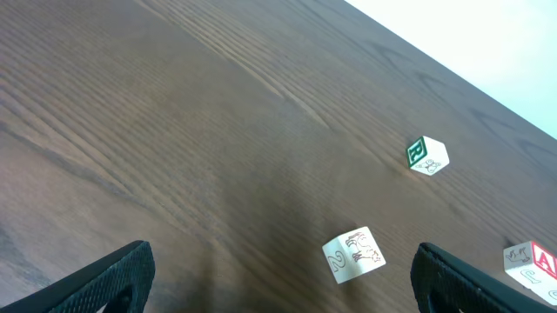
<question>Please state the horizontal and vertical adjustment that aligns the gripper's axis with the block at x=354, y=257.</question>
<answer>The in-plane displacement from the gripper axis to the block at x=354, y=257 amounts to 5.4 centimetres to the right and 8.4 centimetres down.</answer>
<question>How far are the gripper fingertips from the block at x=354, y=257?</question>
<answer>The separation between the fingertips and the block at x=354, y=257 measures 12.9 centimetres.</answer>
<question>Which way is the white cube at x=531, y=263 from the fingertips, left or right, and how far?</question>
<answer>The lateral shift required before the jaws line up with the white cube at x=531, y=263 is 24.2 centimetres to the right.</answer>
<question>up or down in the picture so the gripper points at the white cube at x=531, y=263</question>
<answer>To aim directly at the white cube at x=531, y=263, the end effector must shift, in its own camera frame, down.</answer>
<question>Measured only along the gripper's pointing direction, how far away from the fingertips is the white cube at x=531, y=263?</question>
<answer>The white cube at x=531, y=263 lies ahead of the gripper tips, along the gripper axis, by 12.7 centimetres.</answer>
